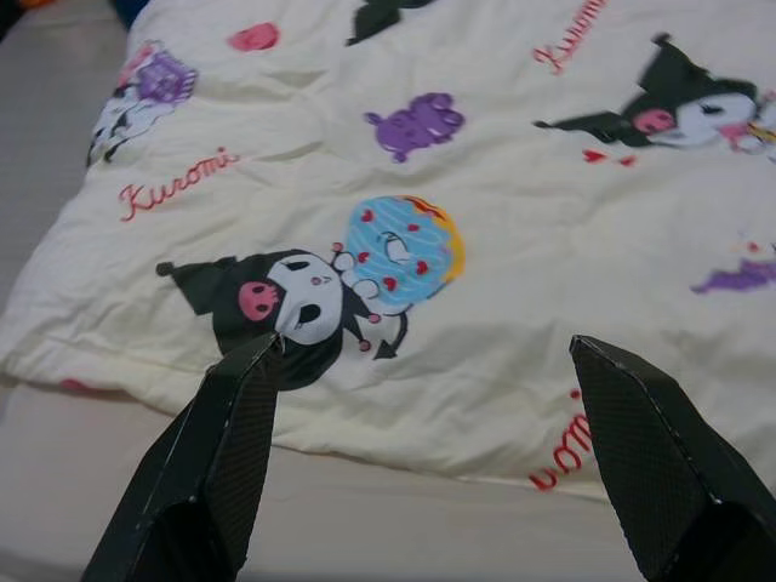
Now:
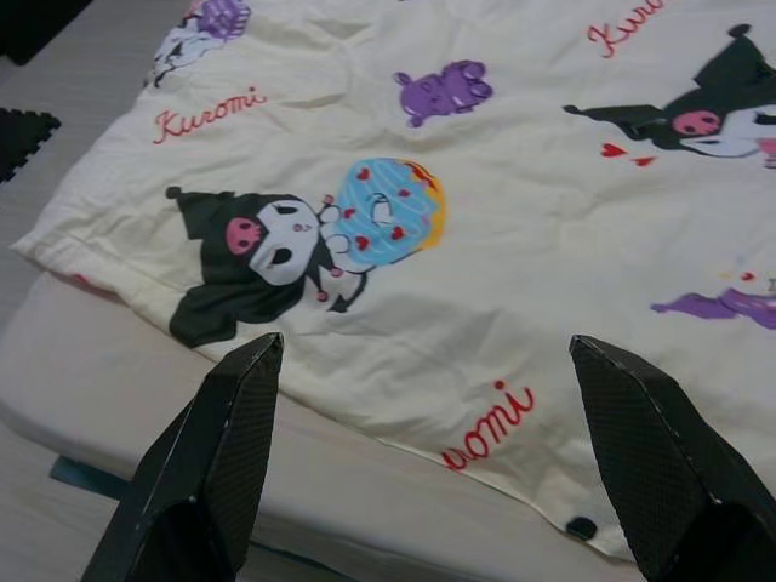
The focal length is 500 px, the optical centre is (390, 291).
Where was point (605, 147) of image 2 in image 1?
[586, 154]
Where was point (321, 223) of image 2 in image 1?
[339, 272]
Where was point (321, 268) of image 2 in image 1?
[358, 317]
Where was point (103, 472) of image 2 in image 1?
out of view
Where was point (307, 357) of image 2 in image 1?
[363, 411]
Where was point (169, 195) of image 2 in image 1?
[160, 273]
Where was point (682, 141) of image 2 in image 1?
[649, 138]
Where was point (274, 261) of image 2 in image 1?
[302, 319]
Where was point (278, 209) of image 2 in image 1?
[288, 265]
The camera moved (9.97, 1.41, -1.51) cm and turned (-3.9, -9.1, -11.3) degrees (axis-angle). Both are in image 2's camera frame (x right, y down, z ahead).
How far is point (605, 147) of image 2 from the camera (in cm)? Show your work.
Same point in image 1: (586, 154)
Lens distortion: small
Without the rotation = (586, 154) rotated by (3.9, 9.1, 11.3) degrees = (719, 157)
Disparity in x = 719 - 605 = 114 px
Pixels from centre = 719 - 390 = 329 px
Depth = (focal length * move right - pixels from centre * move ahead) / disparity = (500 * 9.97 - 329 * (-1.51)) / 114 = (4985 - (-496.79)) / 114 = 5481.79 / 114 = 48.1 cm
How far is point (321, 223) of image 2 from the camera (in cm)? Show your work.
Same point in image 1: (339, 272)
Lens distortion: small
Without the rotation = (339, 272) rotated by (3.9, 9.1, 11.3) degrees = (426, 236)
Disparity in x = 426 - 321 = 105 px
Pixels from centre = 426 - 390 = 36 px
Depth = (focal length * move right - pixels from centre * move ahead) / disparity = (500 * 9.97 - 36 * (-1.51)) / 105 = (4985 - (-54.36)) / 105 = 5039.36 / 105 = 48.0 cm
